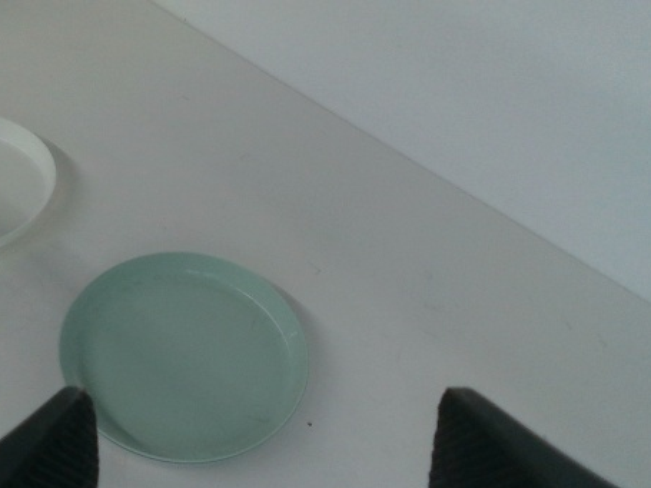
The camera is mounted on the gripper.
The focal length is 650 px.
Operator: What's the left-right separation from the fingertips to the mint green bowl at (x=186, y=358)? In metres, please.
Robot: Left by 0.05 metres.
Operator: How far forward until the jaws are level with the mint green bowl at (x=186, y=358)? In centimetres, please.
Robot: Roughly 34 centimetres.
